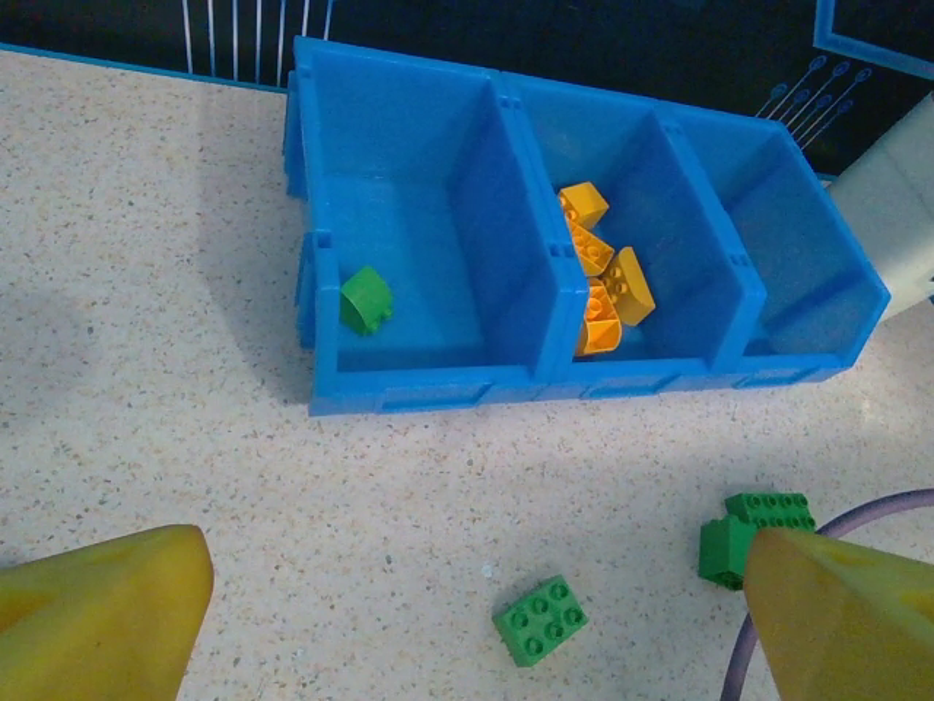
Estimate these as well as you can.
If this photo were flipped horizontally, left to right, would the green lego located at (761,510) be on the left or right side of the small green plastic brick located at (546,617)? Format: JSON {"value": "left"}
In pixel coordinates, is x of the green lego located at (761,510) minus x of the small green plastic brick located at (546,617) positive or negative? Format: JSON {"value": "positive"}
Turn the image a quarter turn counterclockwise. Which of the small green plastic brick located at (546,617) or the green lego located at (761,510) would then be further right? Format: JSON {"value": "the small green plastic brick"}
